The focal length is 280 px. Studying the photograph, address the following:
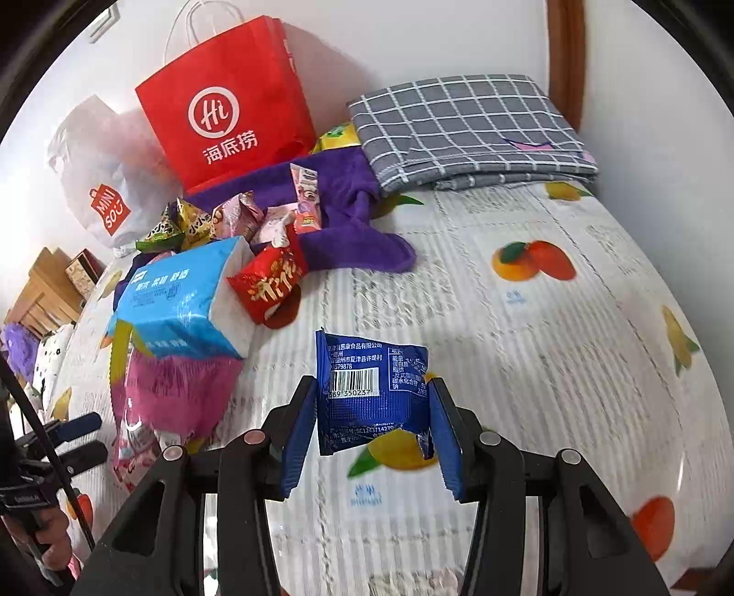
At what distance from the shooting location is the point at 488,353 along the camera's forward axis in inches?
6.84

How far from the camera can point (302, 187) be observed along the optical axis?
290 millimetres

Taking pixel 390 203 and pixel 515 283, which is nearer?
pixel 515 283

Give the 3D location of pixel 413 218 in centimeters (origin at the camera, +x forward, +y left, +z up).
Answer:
(27.2, -4.0, 9.4)

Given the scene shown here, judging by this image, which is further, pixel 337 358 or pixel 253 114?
pixel 253 114

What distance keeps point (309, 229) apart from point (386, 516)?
0.255 meters

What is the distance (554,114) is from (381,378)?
0.508 meters

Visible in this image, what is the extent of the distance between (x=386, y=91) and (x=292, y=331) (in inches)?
15.45

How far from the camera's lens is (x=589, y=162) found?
10.84 inches

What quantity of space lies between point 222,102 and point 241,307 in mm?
310

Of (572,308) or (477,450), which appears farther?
(572,308)

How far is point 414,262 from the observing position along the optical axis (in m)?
0.231

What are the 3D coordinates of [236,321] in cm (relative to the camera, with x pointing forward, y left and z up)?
(19.7, 10.4, -0.7)

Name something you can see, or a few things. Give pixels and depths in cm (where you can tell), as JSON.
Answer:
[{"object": "red paper bag", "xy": [230, 106], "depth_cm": 27.3}, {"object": "red snack packet", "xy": [271, 280], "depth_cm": 20.1}, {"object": "fruit-print tablecloth", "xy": [551, 349], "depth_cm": 16.5}, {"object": "folded grey checked cloth", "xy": [468, 129], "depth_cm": 31.9}, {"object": "blue snack packet", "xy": [373, 390], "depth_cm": 11.0}, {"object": "white MINISO bag", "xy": [101, 184]}]

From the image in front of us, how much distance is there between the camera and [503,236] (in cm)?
23.8

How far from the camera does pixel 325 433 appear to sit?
10.4cm

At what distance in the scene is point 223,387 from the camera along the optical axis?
0.591ft

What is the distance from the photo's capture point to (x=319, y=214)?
283 millimetres
